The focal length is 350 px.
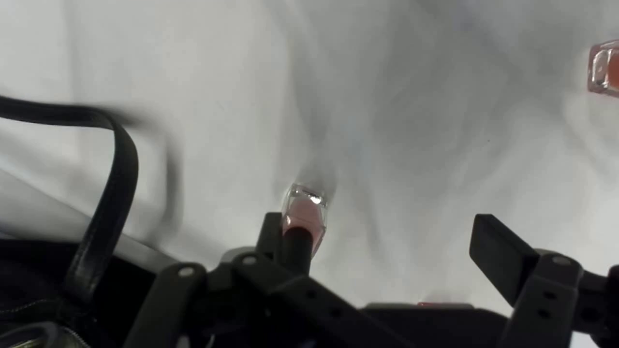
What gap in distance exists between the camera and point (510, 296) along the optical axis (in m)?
0.132

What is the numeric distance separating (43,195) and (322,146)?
202 mm

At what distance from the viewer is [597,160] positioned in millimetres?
226

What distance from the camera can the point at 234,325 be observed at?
11.5cm

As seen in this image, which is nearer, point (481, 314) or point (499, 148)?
point (481, 314)

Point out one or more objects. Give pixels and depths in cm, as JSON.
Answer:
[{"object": "pink nail polish", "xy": [304, 212], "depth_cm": 21.7}]

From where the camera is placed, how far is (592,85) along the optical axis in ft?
0.674

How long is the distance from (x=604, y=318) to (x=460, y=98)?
139 mm

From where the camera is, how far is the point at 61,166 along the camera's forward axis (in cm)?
24.5

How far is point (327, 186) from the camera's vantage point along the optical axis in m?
0.244

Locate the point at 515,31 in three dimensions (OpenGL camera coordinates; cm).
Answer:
(11.5, 8.1, -19.9)

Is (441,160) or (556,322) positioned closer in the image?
(556,322)

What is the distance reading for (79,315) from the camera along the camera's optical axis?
18.4 centimetres

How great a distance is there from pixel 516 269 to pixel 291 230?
116 mm

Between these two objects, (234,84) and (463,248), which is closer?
(234,84)

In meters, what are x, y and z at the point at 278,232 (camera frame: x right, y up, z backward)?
(-0.013, -0.022, -0.138)

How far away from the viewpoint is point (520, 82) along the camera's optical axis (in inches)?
8.27

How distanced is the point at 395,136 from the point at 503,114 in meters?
0.066
